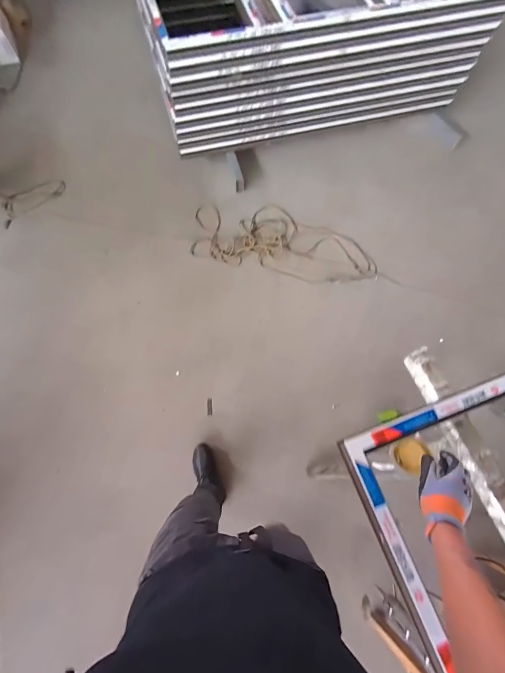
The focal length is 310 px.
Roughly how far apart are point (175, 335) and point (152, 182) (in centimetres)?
112.8

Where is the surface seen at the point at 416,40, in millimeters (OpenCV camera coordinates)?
(948, -1714, 1781)

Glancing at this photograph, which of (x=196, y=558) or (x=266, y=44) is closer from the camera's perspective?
(x=196, y=558)

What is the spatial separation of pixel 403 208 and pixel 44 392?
2550 mm

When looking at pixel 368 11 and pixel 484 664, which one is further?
pixel 368 11

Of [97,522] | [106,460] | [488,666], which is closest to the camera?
[488,666]

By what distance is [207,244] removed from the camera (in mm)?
1862

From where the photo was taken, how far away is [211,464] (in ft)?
4.504

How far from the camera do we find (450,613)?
1.393 ft

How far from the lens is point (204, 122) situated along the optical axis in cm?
179.7

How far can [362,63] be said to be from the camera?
1824 millimetres

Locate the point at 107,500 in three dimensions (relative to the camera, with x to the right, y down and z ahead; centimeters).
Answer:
(-67.4, 76.5, 143.7)

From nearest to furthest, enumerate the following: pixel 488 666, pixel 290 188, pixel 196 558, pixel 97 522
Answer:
pixel 488 666
pixel 196 558
pixel 97 522
pixel 290 188

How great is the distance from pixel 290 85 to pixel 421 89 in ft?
3.226

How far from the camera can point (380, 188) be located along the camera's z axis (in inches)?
89.02

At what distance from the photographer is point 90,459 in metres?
1.549

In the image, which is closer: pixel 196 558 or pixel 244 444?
pixel 196 558

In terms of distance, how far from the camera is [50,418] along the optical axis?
1625mm

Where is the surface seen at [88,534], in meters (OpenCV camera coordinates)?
(-0.724, 0.875, 1.361)

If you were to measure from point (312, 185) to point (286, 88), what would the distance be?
0.591 meters

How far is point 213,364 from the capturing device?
1592 millimetres

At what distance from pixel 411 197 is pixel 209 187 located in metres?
1.442

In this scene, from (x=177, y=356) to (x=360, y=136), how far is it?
2028 mm
